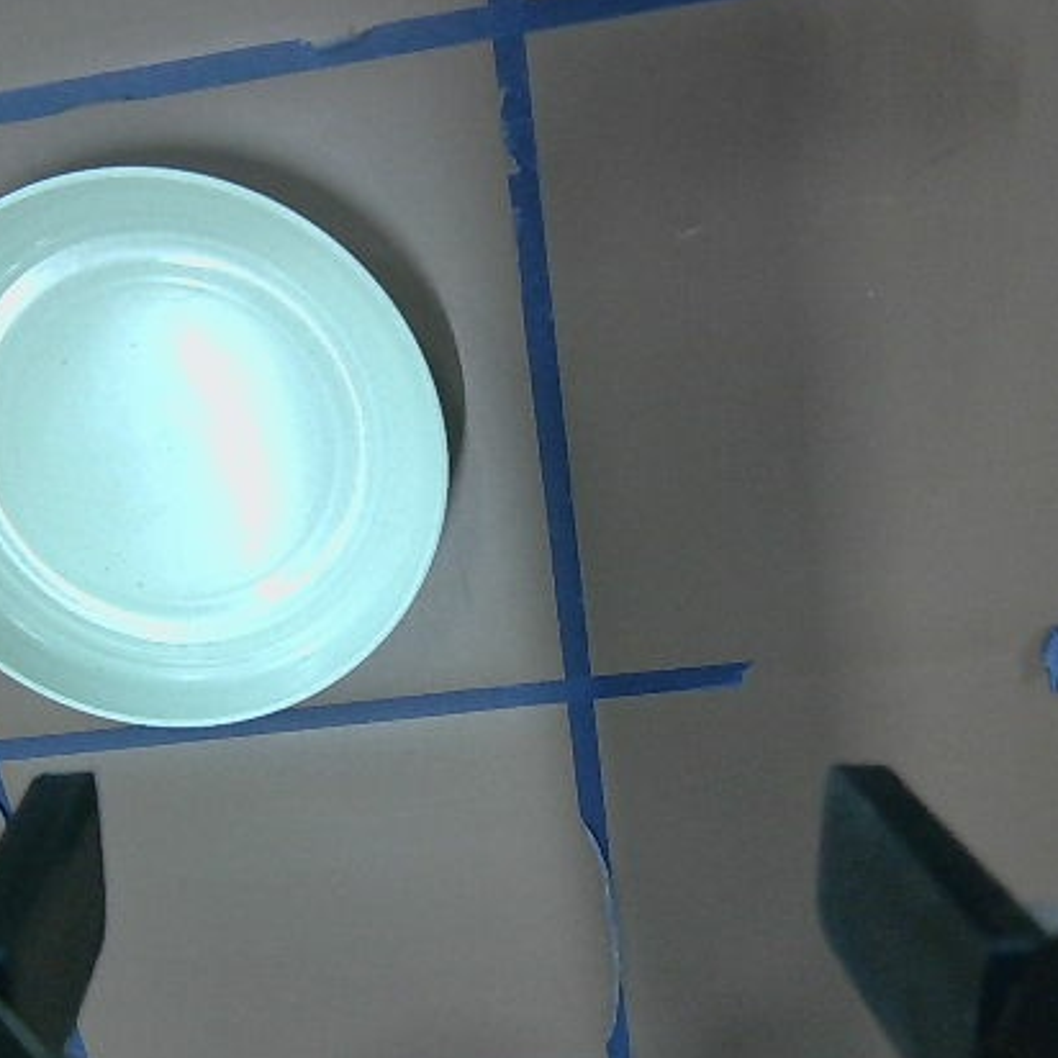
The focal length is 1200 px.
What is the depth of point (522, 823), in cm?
47.3
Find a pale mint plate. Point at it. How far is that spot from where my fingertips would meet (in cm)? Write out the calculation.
Where the fingertips would meet: at (457, 796), depth ≈ 15.9 cm
Pale mint plate: at (160, 450), depth ≈ 41.9 cm
Ahead = object depth - fingertip depth = 41.9 - 15.9 = 26.0 cm
Right of the fingertips ≈ -8.5 cm
Down from the fingertips ≈ -5.8 cm
Straight-line distance = √(ahead² + right² + down²) = √(26.0² + (-8.5)² + (-5.8)²) = 28.0 cm
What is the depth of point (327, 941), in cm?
50.2
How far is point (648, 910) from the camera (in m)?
0.48
